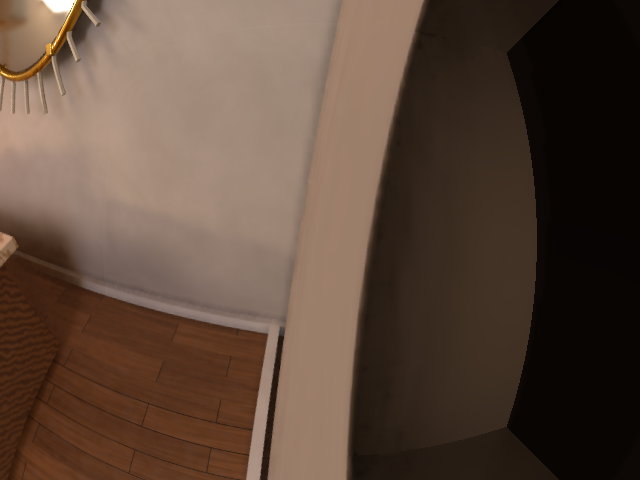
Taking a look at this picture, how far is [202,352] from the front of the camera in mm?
1220

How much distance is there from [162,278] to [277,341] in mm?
661

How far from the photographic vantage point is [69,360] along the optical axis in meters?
0.93

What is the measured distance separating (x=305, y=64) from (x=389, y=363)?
0.77 m

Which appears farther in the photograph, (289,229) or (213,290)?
(213,290)

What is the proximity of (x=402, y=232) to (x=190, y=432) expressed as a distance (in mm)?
1257

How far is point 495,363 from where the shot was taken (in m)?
0.07

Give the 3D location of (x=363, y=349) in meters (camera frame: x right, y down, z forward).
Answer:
(0.035, 0.088, 0.209)

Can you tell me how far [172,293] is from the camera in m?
1.29

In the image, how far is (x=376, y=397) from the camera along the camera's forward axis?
0.519 ft

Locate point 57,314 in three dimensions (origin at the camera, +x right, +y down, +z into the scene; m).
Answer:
(-1.584, 0.450, 1.085)

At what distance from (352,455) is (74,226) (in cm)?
159.2

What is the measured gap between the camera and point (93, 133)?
0.76 meters

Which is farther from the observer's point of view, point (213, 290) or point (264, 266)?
point (213, 290)

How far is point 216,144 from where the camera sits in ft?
2.69

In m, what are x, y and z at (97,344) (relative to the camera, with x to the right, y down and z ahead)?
(-1.185, 0.557, 1.060)

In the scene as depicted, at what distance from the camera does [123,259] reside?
116.3 centimetres

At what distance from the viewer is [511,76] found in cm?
7.1

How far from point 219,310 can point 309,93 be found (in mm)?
1119

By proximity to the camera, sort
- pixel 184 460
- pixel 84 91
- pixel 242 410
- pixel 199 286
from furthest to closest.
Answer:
1. pixel 199 286
2. pixel 242 410
3. pixel 184 460
4. pixel 84 91

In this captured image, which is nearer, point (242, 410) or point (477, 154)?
point (477, 154)

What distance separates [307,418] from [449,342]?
0.08 meters

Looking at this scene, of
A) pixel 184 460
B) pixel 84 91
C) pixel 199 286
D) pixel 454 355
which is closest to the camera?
pixel 454 355
